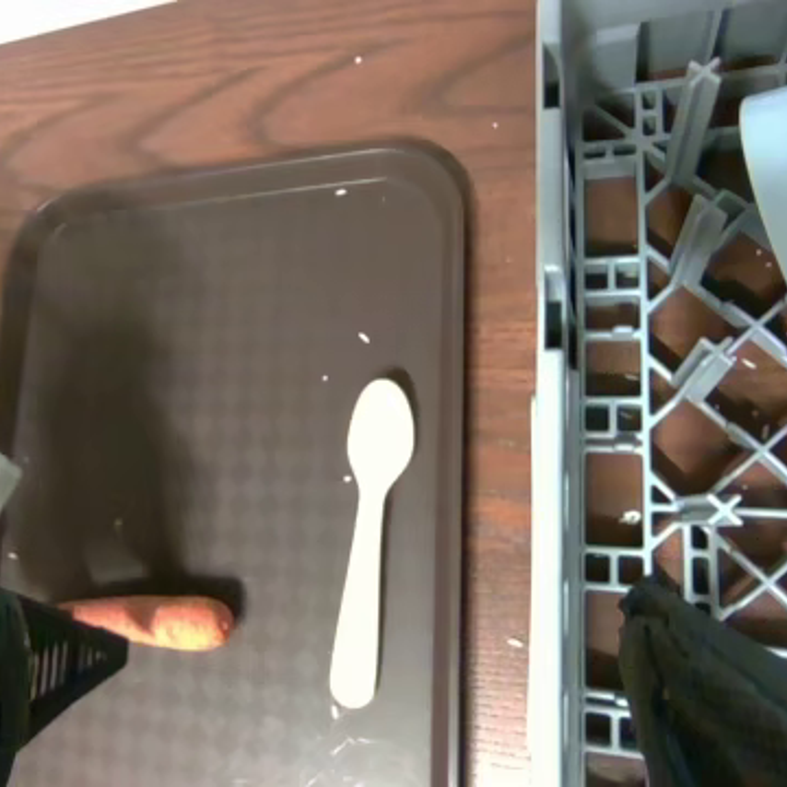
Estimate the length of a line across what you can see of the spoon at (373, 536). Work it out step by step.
Real span ~ 16.1 cm
Edge pixels: (361, 706), (385, 379)
Apparent span = sqrt((385 - 361)**2 + (706 - 379)**2) = 328 px
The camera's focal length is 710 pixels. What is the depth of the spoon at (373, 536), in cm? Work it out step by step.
Distance = focal length * real span / apparent span = 710 * 16.1 / 328 = 34.9 cm
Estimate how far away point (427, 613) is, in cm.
34.3
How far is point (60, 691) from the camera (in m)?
0.31
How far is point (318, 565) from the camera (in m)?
0.37
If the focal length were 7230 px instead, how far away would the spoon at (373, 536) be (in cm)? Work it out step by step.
Distance = focal length * real span / apparent span = 7230 * 16.1 / 328 = 354.9 cm
